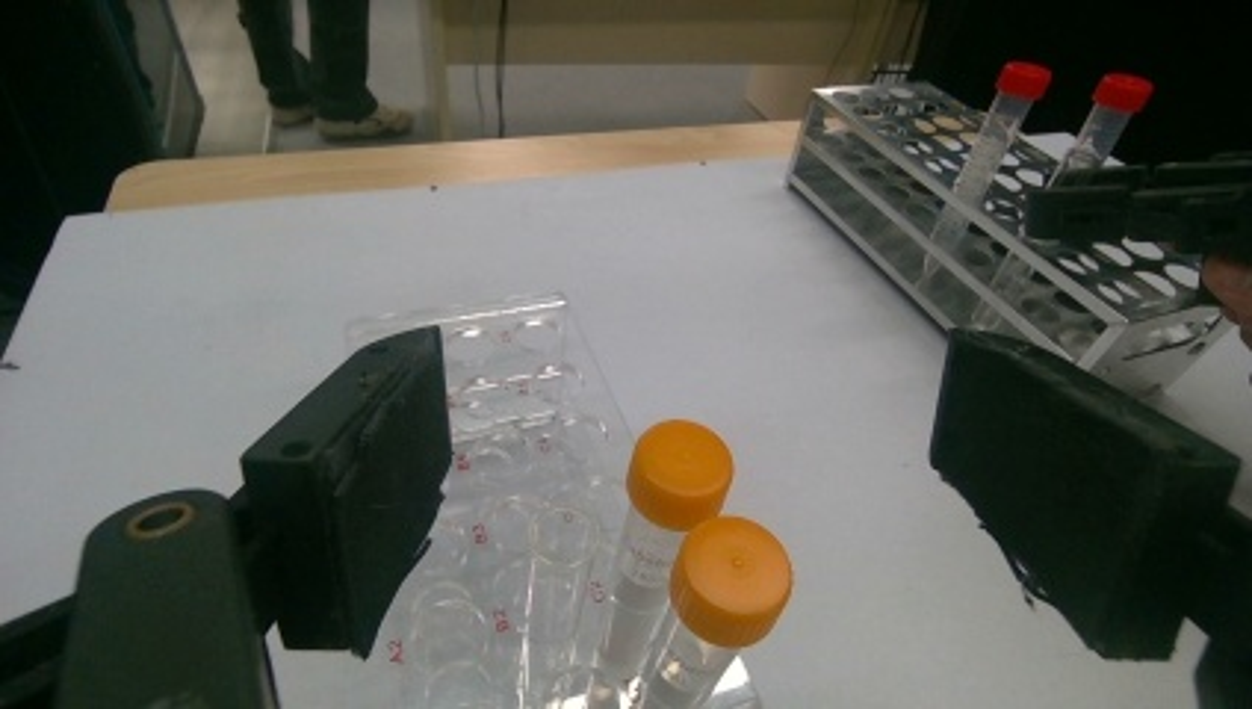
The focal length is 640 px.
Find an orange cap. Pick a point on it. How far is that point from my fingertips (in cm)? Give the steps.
Where the fingertips would meet: pixel (683, 366), depth ≈ 11.2 cm
Orange cap: pixel (733, 565), depth ≈ 11.3 cm
Forward = object depth − fingertip depth = 11.3 − 11.2 = 0.1 cm
Right of the fingertips ≈ 0.9 cm
Down from the fingertips ≈ 3.5 cm
Distance = √(forward² + right² + down²) = √(0.1² + 0.9² + 3.5²) = 3.6 cm
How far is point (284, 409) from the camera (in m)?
0.277
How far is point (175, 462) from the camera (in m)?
0.252
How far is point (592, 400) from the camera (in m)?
0.210
